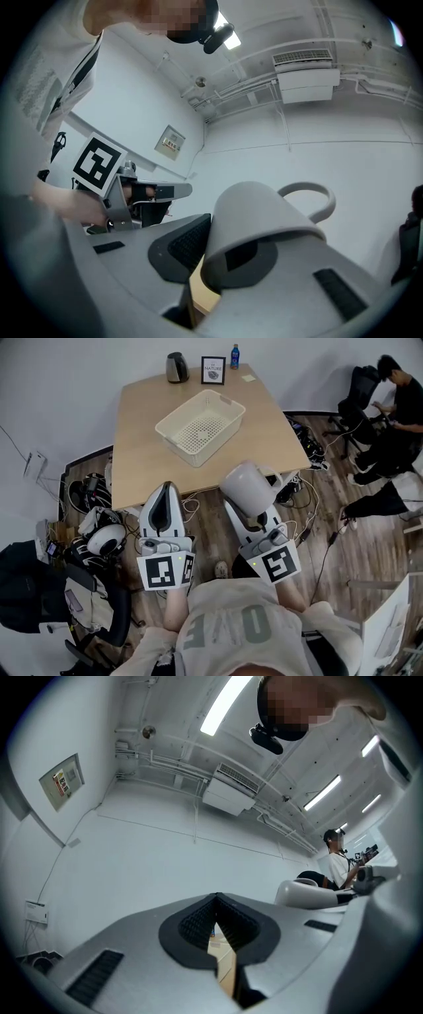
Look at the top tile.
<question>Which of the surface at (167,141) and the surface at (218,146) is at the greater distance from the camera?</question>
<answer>The surface at (218,146)</answer>
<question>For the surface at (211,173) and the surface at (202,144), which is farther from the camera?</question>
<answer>The surface at (202,144)</answer>
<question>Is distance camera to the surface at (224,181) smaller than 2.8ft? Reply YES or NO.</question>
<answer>NO</answer>
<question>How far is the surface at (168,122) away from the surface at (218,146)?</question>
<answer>3.6ft</answer>
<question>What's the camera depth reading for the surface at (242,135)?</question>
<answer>5.7ft</answer>
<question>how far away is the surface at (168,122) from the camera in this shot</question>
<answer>5.5ft</answer>
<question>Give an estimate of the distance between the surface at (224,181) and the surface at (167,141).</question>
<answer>4.0ft</answer>
